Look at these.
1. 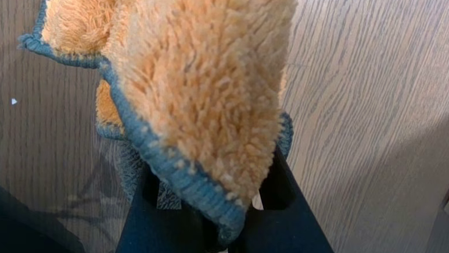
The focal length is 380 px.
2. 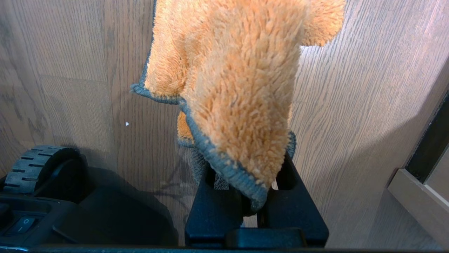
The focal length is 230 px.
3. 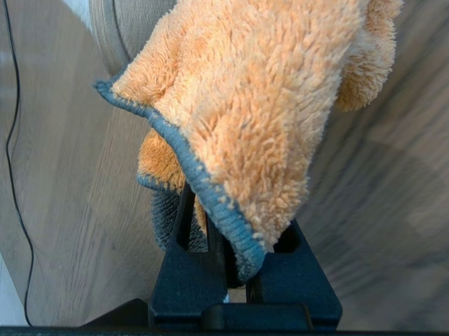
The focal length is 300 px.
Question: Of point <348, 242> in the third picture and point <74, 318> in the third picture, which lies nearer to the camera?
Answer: Point <348, 242> in the third picture.

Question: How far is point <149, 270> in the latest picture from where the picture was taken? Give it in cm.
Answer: 43.8 cm.

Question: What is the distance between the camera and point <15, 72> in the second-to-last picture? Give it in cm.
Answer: 41.6 cm.

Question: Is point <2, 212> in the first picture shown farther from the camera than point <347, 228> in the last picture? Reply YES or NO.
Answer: YES.

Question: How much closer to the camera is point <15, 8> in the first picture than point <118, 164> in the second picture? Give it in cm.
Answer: 12.8 cm.

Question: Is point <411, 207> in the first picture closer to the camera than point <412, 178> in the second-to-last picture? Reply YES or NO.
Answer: NO.

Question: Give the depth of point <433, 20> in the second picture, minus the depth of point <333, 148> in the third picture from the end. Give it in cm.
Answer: -13.9 cm.

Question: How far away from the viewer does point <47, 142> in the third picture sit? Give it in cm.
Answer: 60.6 cm.

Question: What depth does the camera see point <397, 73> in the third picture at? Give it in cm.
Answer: 21.0 cm.

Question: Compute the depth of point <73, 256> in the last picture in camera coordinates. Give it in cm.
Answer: 62.0 cm.

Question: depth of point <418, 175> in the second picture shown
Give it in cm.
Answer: 43.6 cm.

